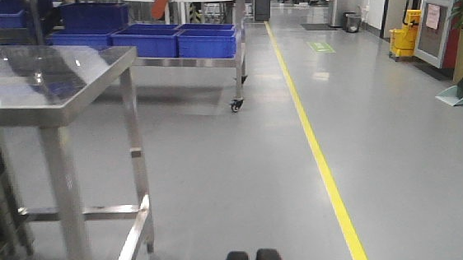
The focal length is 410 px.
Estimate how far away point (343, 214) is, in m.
1.843
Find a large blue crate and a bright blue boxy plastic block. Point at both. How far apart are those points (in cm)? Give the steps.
Large blue crate: pixel (196, 44), depth: about 296.3 cm
Bright blue boxy plastic block: pixel (154, 42), depth: about 292.6 cm
Gap across the image: about 29.4 cm
Depth gap = 296.3 - 292.6 = 3.7 cm
Distance = sqrt(gap across the image^2 + depth gap^2) = sqrt(29.4^2 + 3.7^2) = 29.6 cm
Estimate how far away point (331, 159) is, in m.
2.356
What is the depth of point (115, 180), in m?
2.101
